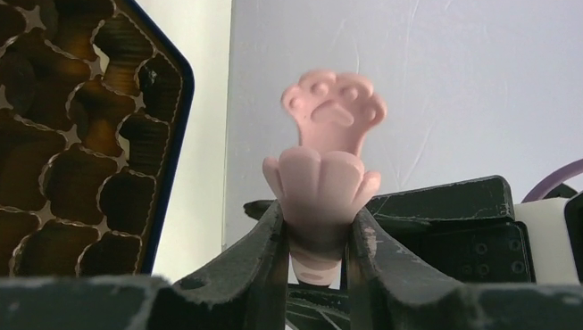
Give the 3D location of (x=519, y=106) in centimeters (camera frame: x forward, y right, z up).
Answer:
(51.6, 32.1, 8.3)

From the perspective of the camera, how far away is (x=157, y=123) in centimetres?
29.9

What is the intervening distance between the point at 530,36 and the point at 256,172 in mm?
444

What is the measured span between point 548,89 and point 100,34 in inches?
21.30

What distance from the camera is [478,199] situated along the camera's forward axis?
0.573ft

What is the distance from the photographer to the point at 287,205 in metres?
0.115

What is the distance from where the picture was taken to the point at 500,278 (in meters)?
0.168

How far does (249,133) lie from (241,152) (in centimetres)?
3.2

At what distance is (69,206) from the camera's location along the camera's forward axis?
24.1 cm

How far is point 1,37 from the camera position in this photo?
0.184m

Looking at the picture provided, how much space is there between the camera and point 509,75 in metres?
0.516

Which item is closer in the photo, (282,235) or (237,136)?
(282,235)

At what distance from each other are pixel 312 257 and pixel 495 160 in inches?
19.17

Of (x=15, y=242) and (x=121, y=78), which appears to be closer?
(x=15, y=242)

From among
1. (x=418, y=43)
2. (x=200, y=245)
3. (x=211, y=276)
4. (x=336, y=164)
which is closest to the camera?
(x=211, y=276)

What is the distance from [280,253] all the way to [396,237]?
107 millimetres

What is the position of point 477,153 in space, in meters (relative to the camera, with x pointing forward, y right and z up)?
(0.534, 0.268, 0.016)

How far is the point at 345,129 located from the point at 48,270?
0.203 m

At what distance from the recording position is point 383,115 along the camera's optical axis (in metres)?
0.110

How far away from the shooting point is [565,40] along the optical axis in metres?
0.494

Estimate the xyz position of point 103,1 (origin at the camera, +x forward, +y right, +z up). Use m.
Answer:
(0.233, -0.110, 0.096)

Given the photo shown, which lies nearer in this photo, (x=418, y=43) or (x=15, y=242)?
(x=15, y=242)

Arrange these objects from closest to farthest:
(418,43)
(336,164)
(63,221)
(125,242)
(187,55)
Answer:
(336,164)
(63,221)
(125,242)
(187,55)
(418,43)
